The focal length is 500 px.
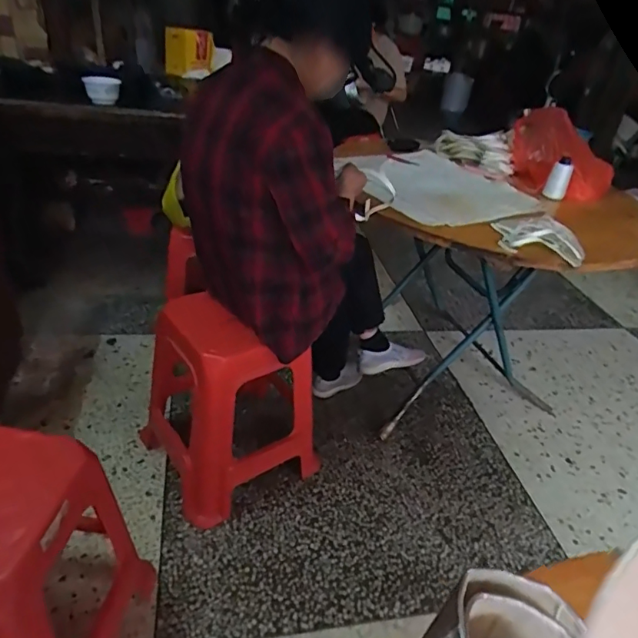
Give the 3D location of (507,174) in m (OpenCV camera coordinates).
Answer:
(0.592, -0.455, 1.565)

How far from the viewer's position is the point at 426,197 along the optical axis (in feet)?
4.419

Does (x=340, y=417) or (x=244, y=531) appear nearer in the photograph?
(x=244, y=531)

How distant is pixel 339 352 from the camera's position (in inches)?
65.10

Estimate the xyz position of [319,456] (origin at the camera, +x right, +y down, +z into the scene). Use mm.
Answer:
(1, 412, 1497)

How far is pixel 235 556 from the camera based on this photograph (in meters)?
1.195

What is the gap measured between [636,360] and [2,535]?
228.0cm

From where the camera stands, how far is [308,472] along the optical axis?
142.9cm

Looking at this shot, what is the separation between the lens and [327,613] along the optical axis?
1.111 m

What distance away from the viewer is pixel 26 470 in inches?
29.96

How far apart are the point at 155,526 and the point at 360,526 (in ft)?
1.698

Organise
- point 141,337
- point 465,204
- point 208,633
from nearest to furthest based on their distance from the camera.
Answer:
point 208,633 < point 465,204 < point 141,337

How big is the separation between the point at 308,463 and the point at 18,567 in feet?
2.815

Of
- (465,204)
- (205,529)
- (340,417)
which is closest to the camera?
(205,529)

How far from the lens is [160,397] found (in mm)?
1551

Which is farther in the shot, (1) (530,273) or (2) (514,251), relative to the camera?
(1) (530,273)

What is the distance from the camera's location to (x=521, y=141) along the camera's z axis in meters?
1.521

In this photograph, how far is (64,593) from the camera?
1.077 metres

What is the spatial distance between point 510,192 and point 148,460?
4.206 feet

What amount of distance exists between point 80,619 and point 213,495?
0.369 metres

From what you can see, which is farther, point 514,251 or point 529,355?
point 529,355

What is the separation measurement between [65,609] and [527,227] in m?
1.332

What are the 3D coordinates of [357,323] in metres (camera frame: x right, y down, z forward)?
(0.124, 0.016, 1.595)
